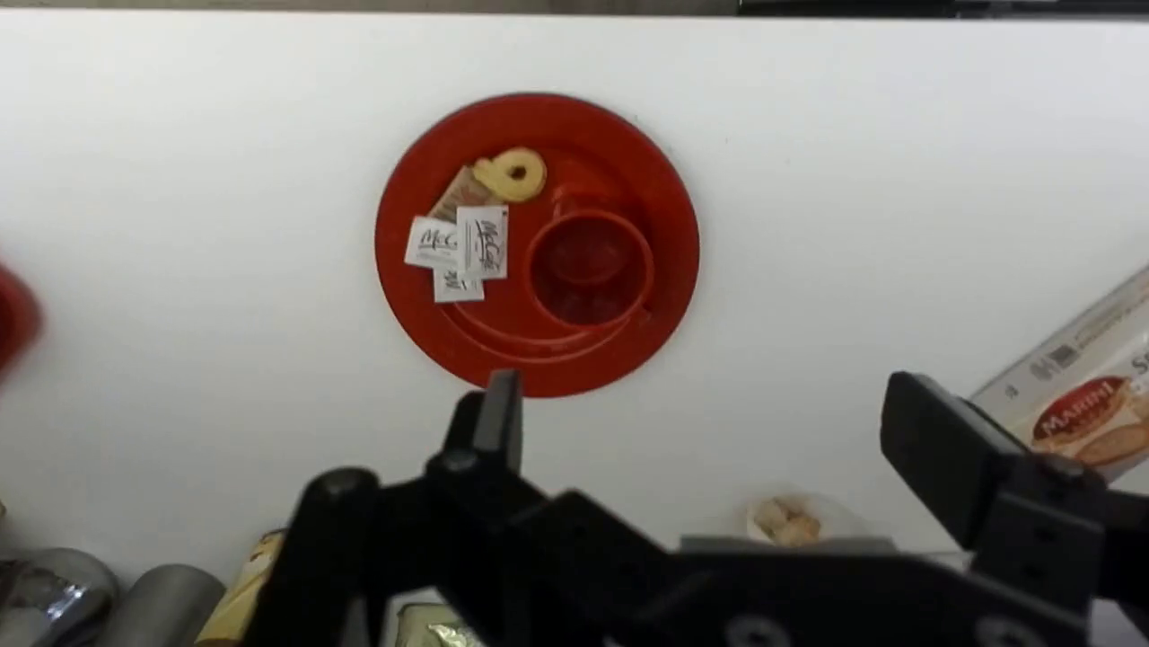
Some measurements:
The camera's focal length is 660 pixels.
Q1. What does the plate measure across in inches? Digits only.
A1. 10.2

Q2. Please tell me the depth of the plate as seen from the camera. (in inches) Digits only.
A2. 21.4

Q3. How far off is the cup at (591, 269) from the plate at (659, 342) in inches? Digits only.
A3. 3.3

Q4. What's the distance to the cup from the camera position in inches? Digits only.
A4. 20.8

